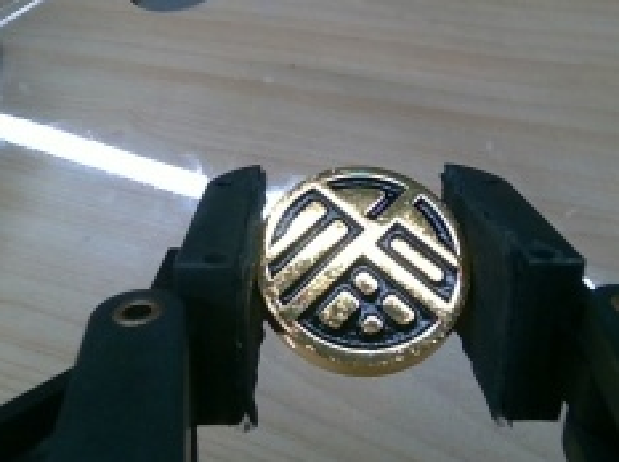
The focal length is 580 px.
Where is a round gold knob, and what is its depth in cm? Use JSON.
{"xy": [362, 280], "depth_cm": 8.4}
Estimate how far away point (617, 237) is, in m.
0.19
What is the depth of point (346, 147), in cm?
21.6
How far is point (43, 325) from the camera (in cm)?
18.4
